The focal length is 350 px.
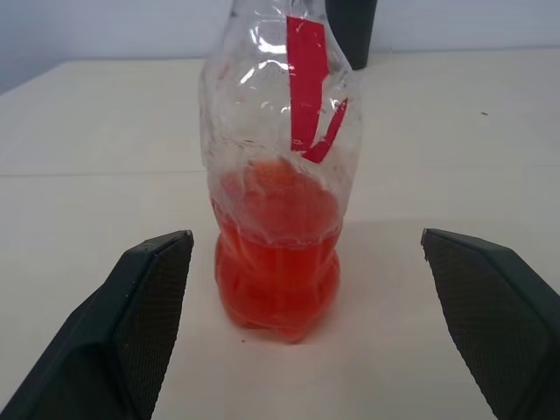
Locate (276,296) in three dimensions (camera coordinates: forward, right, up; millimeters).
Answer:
(149, -2, -37)

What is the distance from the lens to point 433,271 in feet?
0.321

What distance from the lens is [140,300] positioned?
2.60 inches

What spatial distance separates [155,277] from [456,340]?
74 mm

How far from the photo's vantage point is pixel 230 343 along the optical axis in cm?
15.5

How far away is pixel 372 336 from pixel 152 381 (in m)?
0.109

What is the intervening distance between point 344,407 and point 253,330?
0.051m

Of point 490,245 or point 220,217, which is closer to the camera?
point 490,245

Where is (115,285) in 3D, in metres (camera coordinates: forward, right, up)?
(0.067, -0.033, -0.015)

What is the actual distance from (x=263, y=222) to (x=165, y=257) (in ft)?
0.172

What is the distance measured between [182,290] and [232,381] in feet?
0.235

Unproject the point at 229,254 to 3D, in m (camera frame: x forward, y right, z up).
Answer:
(0.152, -0.023, -0.019)

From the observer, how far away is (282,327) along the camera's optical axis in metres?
0.155

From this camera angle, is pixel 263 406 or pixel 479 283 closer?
pixel 479 283

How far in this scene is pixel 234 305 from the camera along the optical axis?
0.520ft

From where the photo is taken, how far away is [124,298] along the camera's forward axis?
63 millimetres

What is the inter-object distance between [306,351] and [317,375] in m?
0.012

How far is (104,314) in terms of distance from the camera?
60mm

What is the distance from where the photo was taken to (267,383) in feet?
0.462

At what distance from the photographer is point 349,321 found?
6.32 inches
